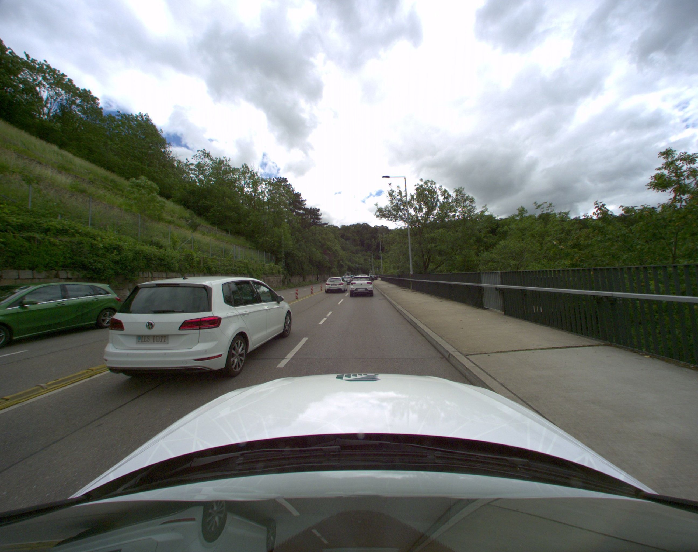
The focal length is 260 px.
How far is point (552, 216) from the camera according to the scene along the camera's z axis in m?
17.5

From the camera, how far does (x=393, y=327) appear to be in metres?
7.89

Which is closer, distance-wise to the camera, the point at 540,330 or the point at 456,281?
the point at 540,330

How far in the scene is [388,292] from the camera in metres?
21.1

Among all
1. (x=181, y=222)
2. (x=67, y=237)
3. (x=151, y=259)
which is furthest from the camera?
(x=181, y=222)

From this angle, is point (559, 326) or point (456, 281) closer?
point (559, 326)

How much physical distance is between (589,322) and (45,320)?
1297cm

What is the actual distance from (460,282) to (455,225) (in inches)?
499

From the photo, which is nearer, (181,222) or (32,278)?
(32,278)

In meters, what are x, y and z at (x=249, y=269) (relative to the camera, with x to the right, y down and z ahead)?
(-10.73, -0.49, 26.93)

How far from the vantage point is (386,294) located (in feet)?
61.8

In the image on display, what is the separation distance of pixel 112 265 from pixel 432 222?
24.0 m

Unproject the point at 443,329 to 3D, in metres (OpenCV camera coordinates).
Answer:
(2.24, 1.37, 6.58)

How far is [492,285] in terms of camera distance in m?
8.17

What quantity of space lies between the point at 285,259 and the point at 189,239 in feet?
64.2

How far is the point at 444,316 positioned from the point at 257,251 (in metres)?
38.4

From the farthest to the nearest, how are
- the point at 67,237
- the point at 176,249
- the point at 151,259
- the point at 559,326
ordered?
the point at 176,249, the point at 151,259, the point at 67,237, the point at 559,326

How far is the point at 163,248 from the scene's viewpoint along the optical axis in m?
17.4

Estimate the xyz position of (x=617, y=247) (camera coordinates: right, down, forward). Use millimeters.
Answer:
(6888, -704, 6819)

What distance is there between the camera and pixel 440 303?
11587 millimetres

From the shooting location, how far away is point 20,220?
9.62 metres

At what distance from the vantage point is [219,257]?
24082mm

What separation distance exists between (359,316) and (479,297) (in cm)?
445
